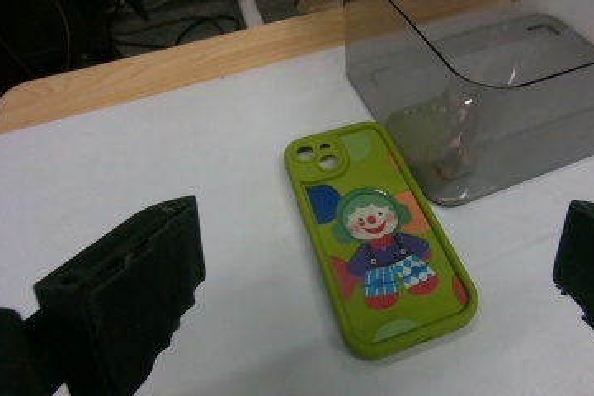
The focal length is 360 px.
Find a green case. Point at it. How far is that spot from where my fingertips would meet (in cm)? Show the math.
Where the fingertips would meet: pixel (375, 222), depth ≈ 11.4 cm
Green case: pixel (401, 291), depth ≈ 19.4 cm
Ahead = object depth - fingertip depth = 19.4 - 11.4 = 8.0 cm
Right of the fingertips ≈ 2.1 cm
Down from the fingertips ≈ 4.3 cm
Straight-line distance = sqrt(ahead^2 + right^2 + down^2) = sqrt(8.0^2 + 2.1^2 + 4.3^2) = 9.3 cm
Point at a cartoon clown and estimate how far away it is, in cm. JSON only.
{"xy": [390, 259], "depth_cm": 20.4}
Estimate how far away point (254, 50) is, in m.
0.354
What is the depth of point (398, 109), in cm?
23.0
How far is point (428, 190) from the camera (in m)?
0.230
